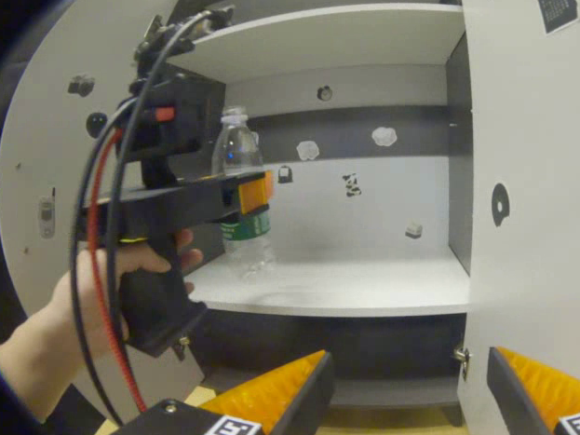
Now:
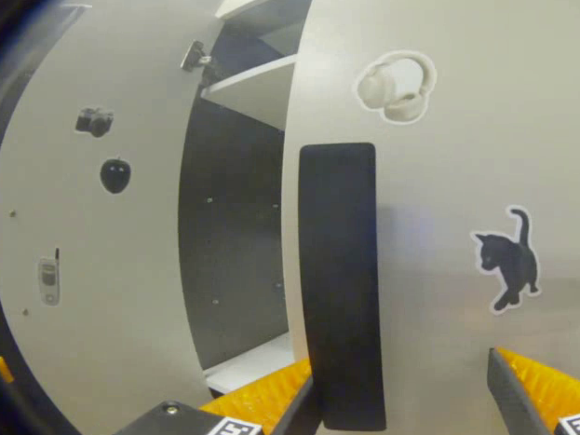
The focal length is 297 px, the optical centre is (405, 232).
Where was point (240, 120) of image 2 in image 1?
[186, 76]
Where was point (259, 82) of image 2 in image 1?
[205, 45]
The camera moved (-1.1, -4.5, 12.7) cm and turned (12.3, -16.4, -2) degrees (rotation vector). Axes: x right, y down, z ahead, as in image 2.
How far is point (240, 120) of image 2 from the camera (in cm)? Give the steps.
Same point in image 1: (186, 76)
Lens distortion: too large to triangulate
Depth by eye ≈ 38.5 cm
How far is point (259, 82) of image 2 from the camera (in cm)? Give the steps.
Same point in image 1: (205, 45)
Lens distortion: too large to triangulate
Depth by eye ≈ 30.1 cm
